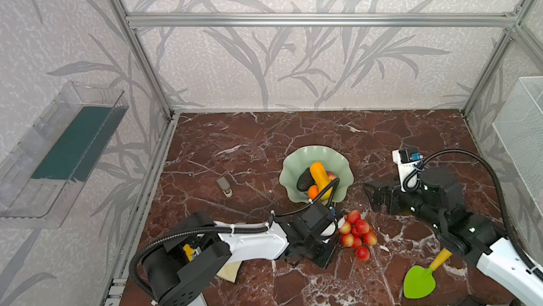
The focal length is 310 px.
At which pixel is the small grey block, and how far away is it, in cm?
(224, 185), 98.6 cm
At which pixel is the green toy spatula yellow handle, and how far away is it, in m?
(419, 282), 0.834 m
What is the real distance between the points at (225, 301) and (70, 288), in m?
0.372
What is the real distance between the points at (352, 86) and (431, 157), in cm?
60.2
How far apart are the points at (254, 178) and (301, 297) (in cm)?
39.4
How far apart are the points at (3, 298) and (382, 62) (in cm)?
115.4
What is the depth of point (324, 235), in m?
0.759
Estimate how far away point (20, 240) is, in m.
0.634
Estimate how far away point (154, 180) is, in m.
1.062
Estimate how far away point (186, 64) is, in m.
1.106
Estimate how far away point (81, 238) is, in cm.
80.7
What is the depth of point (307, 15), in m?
0.970
